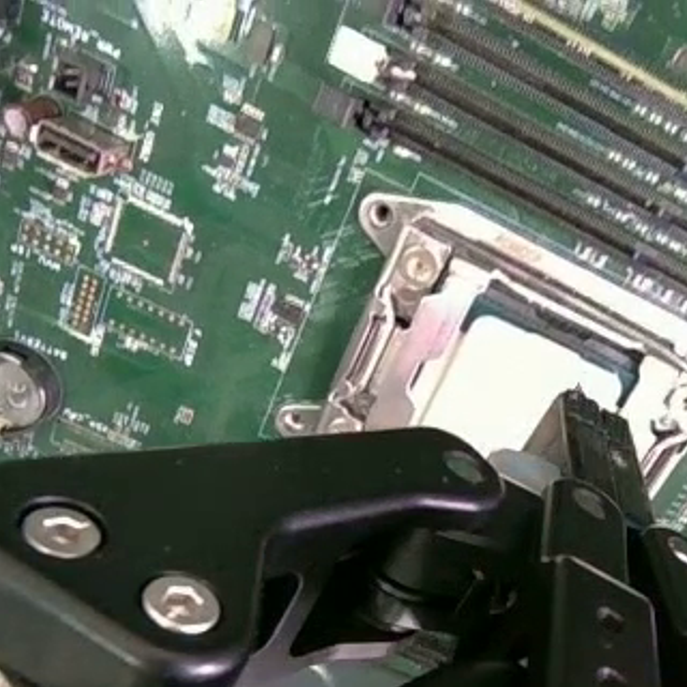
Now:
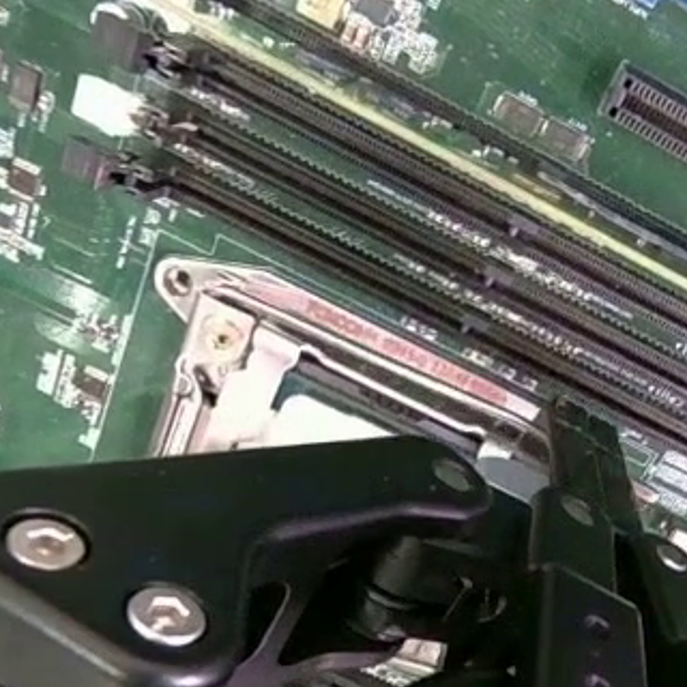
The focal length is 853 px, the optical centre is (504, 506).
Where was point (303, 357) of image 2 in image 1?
[492, 282]
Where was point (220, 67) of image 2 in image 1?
[444, 22]
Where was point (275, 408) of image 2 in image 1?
[464, 329]
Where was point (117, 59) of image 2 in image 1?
[378, 14]
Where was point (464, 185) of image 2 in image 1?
[643, 128]
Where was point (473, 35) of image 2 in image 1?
out of view
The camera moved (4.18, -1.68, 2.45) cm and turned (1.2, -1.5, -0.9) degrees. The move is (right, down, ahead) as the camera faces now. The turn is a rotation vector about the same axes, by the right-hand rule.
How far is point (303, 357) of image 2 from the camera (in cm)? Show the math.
Match in image 1: (492, 282)
Lens distortion: small
Corrected for the turn = (492, 282) rotated by (-1.2, 1.5, 0.9) degrees = (518, 301)
Shift in x = 518 - 303 = 215 px
Pixels from centre = 518 - 504 = 14 px
Depth = (focal length · move right - pixels from centre · move ahead) / shift = (853 · 4.18 - 14 · 2.45) / 215 = (3565.54 - 34.3) / 215 = 3531.24 / 215 = 16.4 cm
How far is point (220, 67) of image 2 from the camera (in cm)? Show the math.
Match in image 1: (444, 22)
Lens distortion: small
Corrected for the turn = (444, 22) rotated by (-1.2, 1.5, 0.9) degrees = (474, 45)
Shift in x = 474 - 220 = 254 px
Pixels from centre = 474 - 504 = -30 px
Depth = (focal length · move right - pixels from centre · move ahead) / shift = (853 · 4.18 - (-30) · 2.45) / 254 = (3565.54 - (-73.5)) / 254 = 3639.04 / 254 = 14.3 cm
